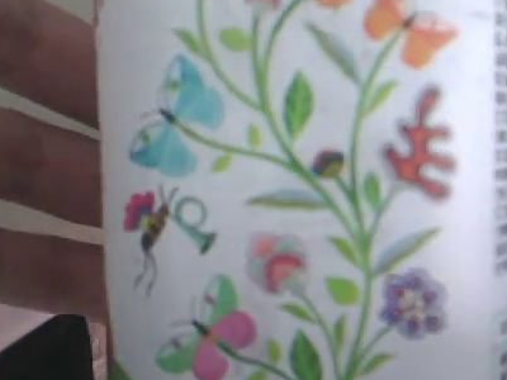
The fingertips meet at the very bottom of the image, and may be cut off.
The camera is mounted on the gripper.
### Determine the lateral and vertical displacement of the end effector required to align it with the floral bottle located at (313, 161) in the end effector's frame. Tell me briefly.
Slide 2 mm to the left and 51 mm up.

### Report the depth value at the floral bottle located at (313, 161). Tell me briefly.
73 mm, roughly.

